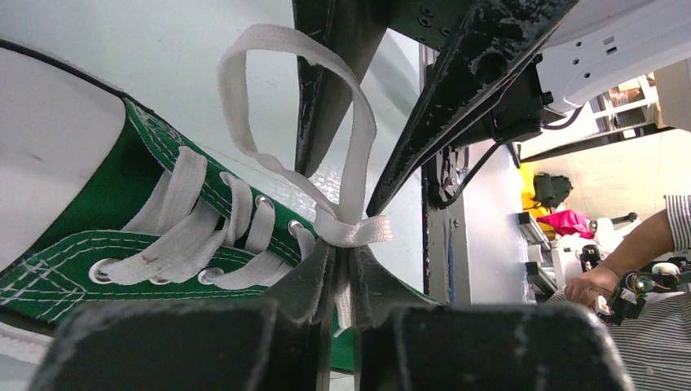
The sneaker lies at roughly 11.3 cm from the camera.
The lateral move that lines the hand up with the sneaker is 7.1 cm to the left.
